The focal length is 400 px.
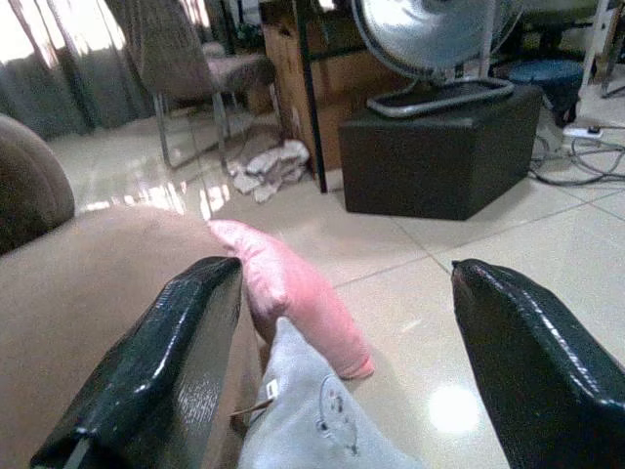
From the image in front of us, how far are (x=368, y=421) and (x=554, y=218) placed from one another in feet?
3.083

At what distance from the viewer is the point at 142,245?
22.50 inches

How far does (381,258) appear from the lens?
1.077m

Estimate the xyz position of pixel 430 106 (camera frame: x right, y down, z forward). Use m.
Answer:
(0.305, -0.345, 1.058)

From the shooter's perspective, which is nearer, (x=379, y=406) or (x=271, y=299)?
(x=271, y=299)

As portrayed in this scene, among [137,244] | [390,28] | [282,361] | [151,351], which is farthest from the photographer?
[390,28]

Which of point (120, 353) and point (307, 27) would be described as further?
point (307, 27)

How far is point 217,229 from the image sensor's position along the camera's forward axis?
2.309 feet

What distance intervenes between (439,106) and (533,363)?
110.5cm

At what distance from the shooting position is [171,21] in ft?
4.339

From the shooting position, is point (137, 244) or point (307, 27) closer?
point (137, 244)

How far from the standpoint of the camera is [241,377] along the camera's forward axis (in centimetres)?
41.8

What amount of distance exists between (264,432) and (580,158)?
1.458m

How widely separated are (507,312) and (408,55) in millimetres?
1113

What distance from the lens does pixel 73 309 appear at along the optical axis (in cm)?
46.2

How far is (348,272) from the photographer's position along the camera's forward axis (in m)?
1.050

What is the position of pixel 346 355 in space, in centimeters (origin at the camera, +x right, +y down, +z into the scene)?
(5.6, 21.9, 73.2)

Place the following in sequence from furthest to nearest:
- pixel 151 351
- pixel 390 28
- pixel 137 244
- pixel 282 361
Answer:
1. pixel 390 28
2. pixel 137 244
3. pixel 282 361
4. pixel 151 351

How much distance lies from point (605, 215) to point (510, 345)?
127.6cm

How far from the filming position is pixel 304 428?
1.178 ft

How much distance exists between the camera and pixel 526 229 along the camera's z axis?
1.092 metres

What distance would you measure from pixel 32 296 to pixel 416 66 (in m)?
0.995

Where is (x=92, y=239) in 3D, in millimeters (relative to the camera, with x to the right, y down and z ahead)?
(-342, 5, 606)
